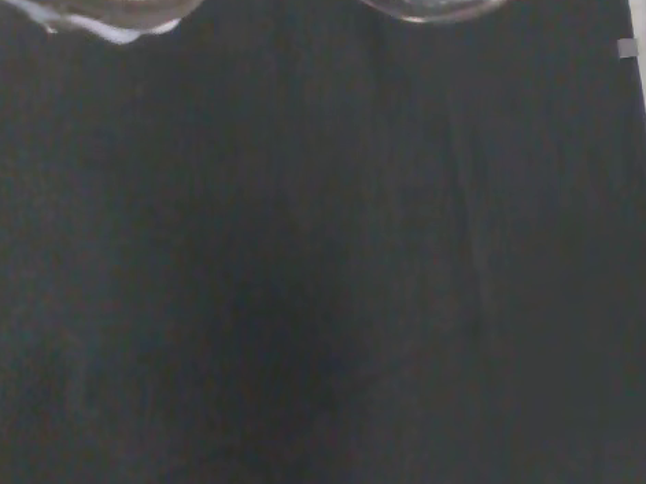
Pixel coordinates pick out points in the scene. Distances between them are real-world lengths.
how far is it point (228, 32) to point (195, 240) 111 mm.
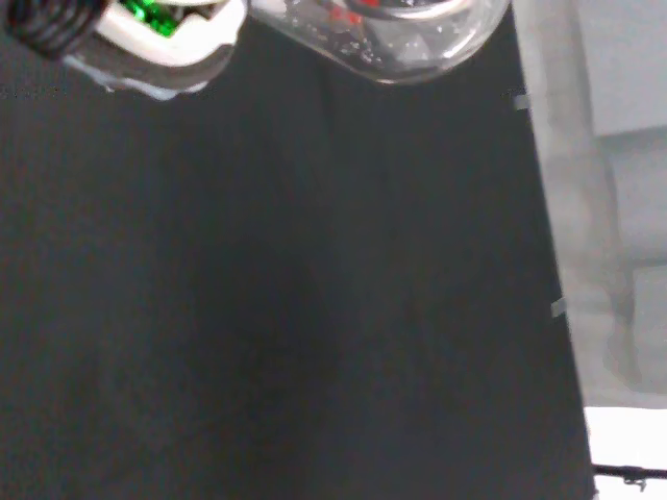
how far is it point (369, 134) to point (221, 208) 182 mm.
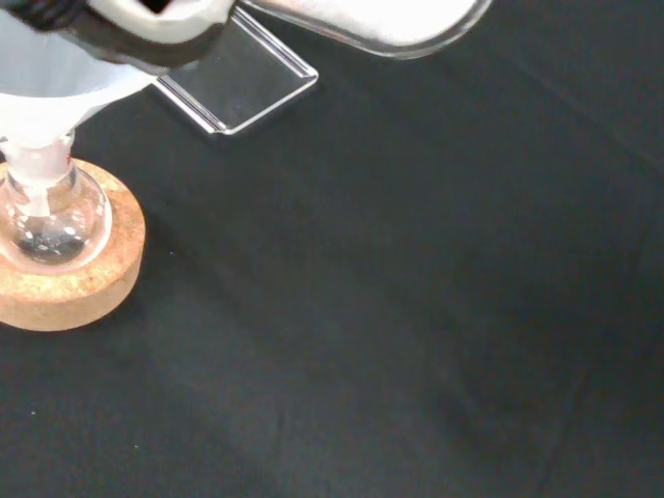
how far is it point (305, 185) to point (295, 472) 170 mm.
